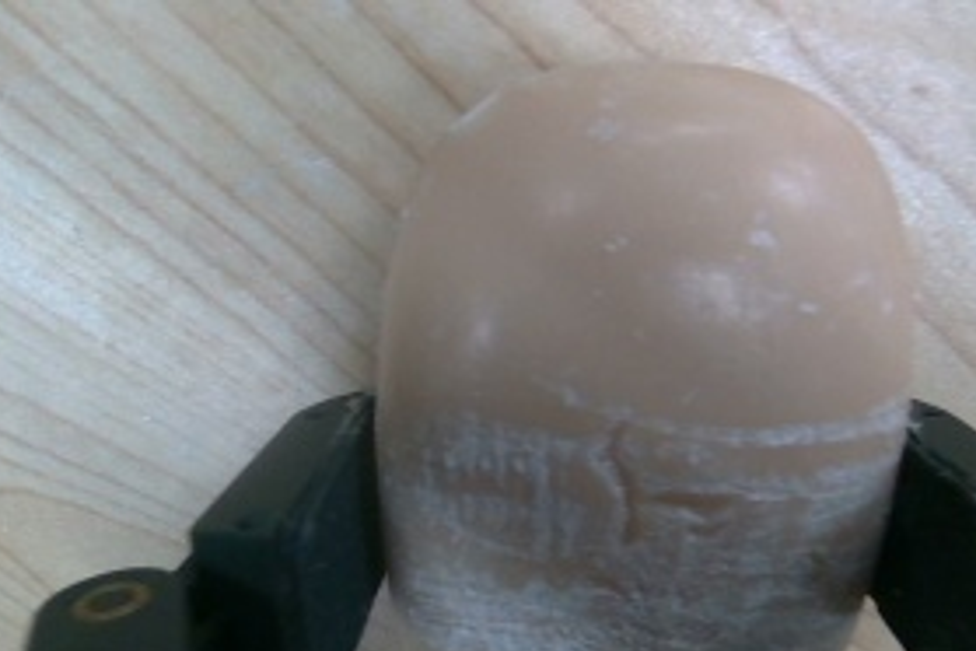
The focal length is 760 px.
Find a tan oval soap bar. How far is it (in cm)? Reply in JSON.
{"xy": [641, 376], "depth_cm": 6.4}
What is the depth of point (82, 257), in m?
0.092
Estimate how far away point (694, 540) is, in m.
0.069
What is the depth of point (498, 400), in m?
0.066
